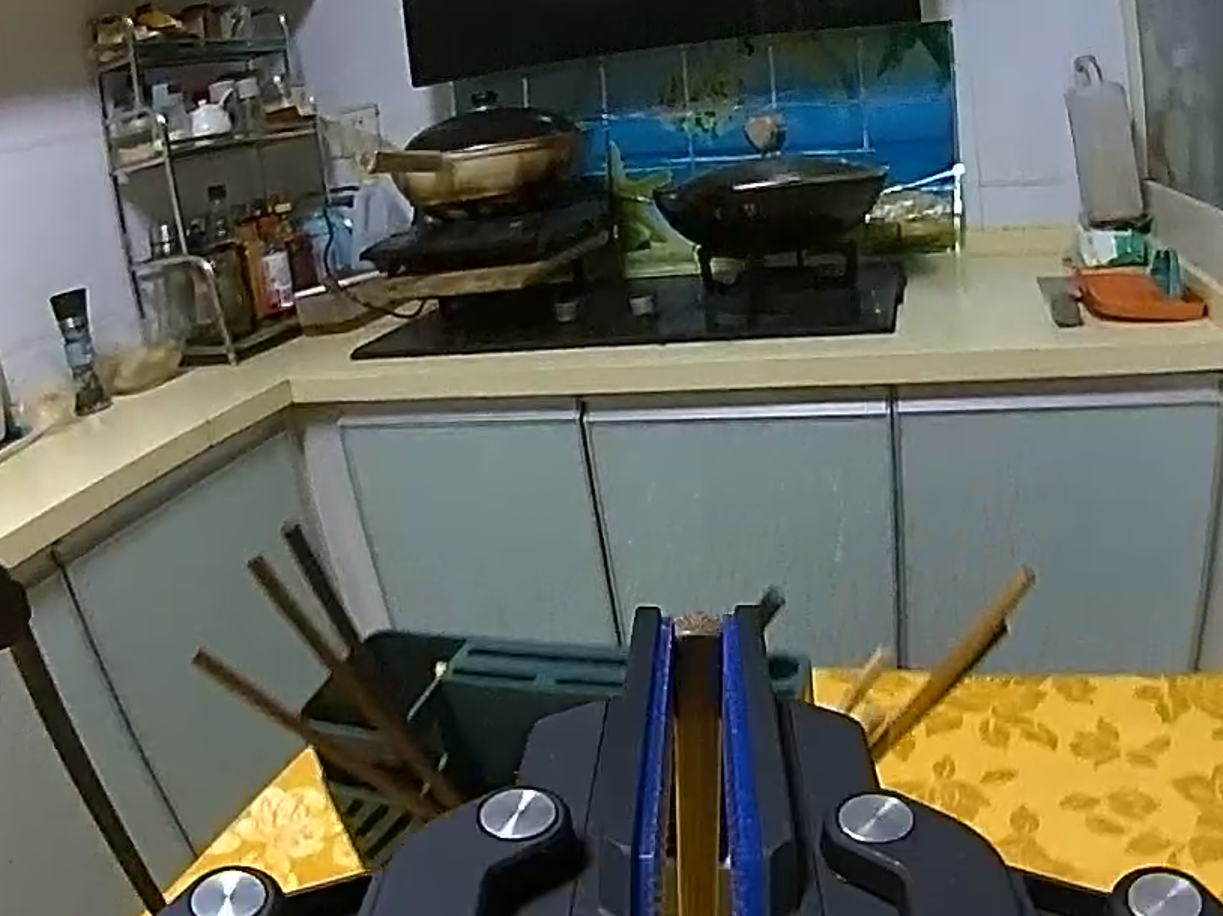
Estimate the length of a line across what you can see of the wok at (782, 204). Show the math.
Physical size ~ 28.1 cm
Opposite edges: (665, 219), (879, 193)
Size in the image = sqrt((879 - 665)**2 + (219 - 193)**2) = 216 px
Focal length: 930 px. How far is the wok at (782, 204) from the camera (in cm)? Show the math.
Distance from the camera = focal length * physical size / size in the image = 930 * 28.1 / 216 = 121.0 cm
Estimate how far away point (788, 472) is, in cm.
105.8
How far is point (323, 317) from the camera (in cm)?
144.5
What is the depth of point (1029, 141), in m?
1.38
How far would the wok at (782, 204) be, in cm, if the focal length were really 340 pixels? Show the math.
Distance from the camera = focal length * physical size / size in the image = 340 * 28.1 / 216 = 44.2 cm
